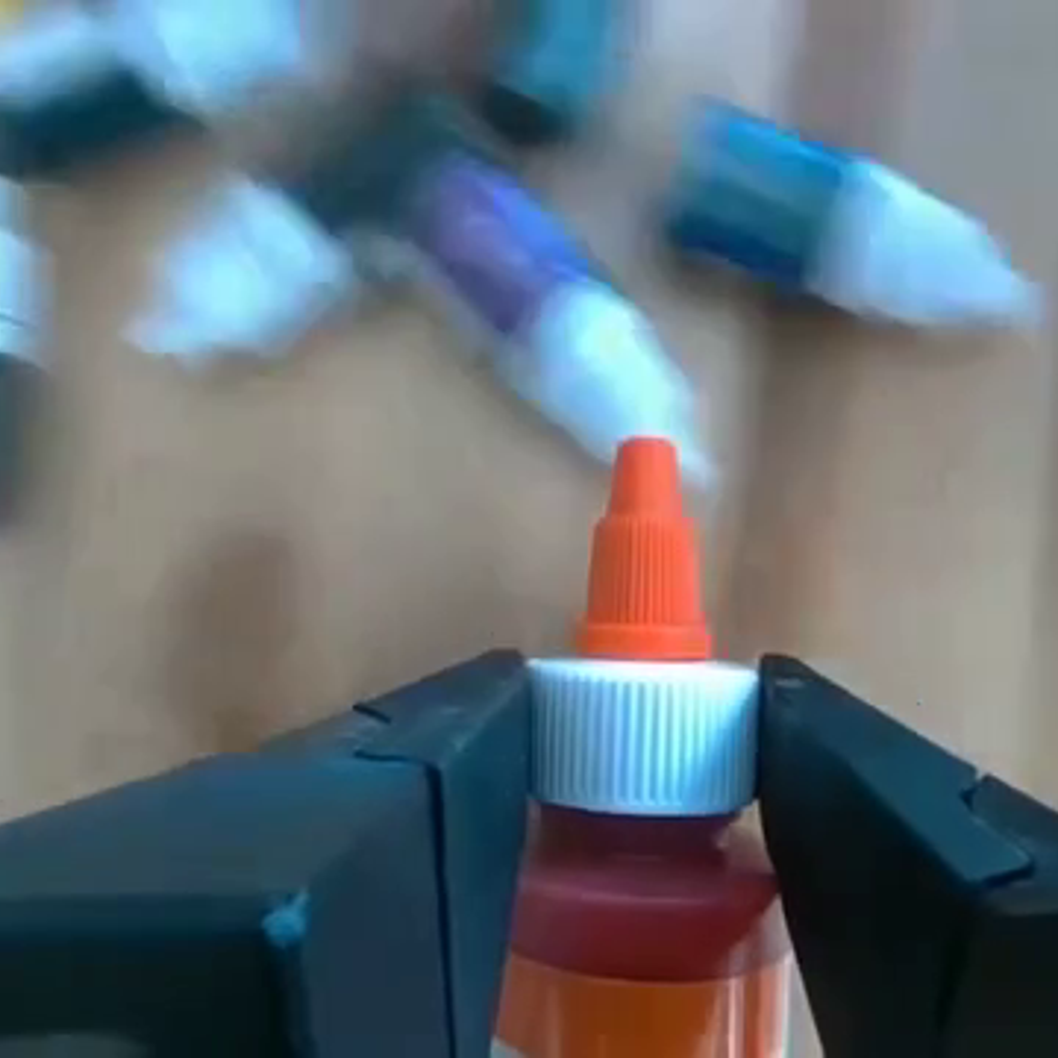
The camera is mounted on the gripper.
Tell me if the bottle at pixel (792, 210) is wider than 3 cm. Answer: no
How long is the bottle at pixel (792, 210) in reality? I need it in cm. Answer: ~5.1 cm
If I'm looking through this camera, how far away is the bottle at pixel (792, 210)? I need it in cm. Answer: ~12.4 cm
